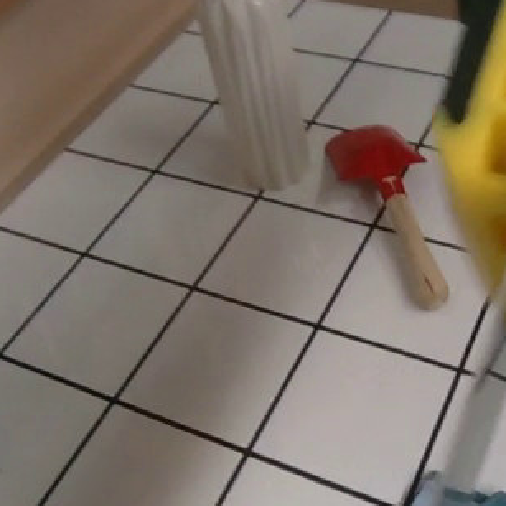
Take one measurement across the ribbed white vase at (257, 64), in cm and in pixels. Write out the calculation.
Actual span: about 5.8 cm
Opposite edges: (211, 72), (294, 59)
Span in the image = sqrt((294 - 211)^2 + (72 - 59)^2) = 84 px
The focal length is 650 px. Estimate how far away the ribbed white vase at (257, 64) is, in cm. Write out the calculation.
Depth = focal length * actual span / span in the image = 650 * 5.8 / 84 = 44.9 cm
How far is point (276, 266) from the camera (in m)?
0.477
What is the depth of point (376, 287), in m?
0.457
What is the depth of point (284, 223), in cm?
50.1
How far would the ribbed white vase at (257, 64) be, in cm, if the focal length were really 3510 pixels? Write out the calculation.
Depth = focal length * actual span / span in the image = 3510 * 5.8 / 84 = 242.4 cm
